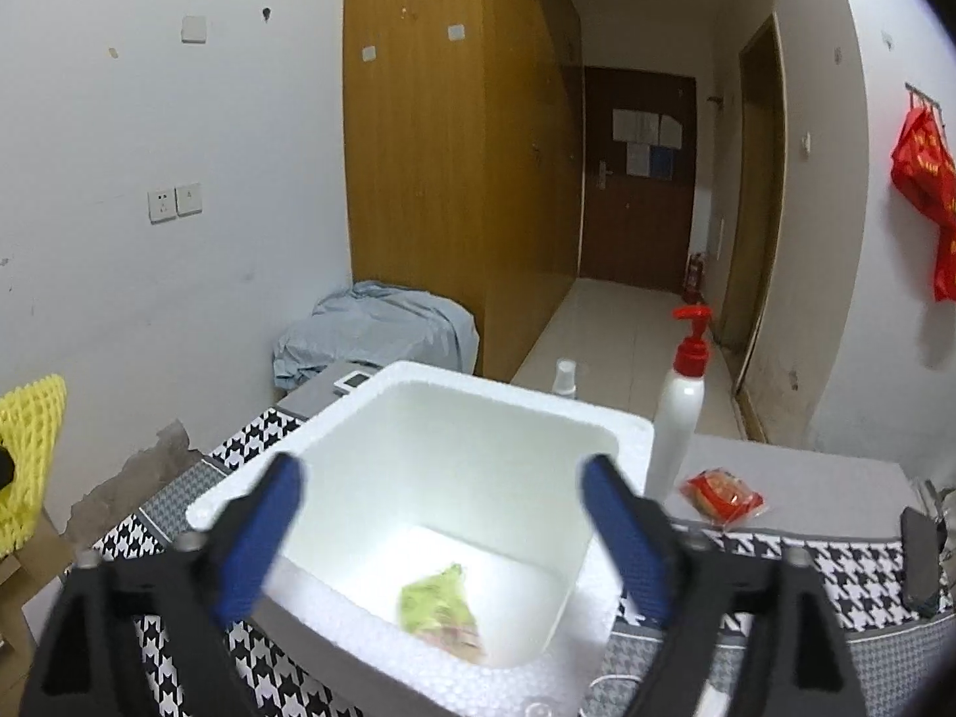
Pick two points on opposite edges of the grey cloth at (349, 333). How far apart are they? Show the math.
True span: about 68.6 cm
Edge pixels: (278, 340), (473, 322)
Span in pixels = sqrt((473 - 278)^2 + (340 - 322)^2) = 196 px
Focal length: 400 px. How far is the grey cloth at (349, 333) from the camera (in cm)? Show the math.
Distance from the camera = focal length * true span / span in pixels = 400 * 68.6 / 196 = 140.0 cm
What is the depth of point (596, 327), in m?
2.654
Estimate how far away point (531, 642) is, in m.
0.210
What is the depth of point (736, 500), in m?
0.292
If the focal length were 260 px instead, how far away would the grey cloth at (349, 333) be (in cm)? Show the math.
Distance from the camera = focal length * true span / span in pixels = 260 * 68.6 / 196 = 91.0 cm
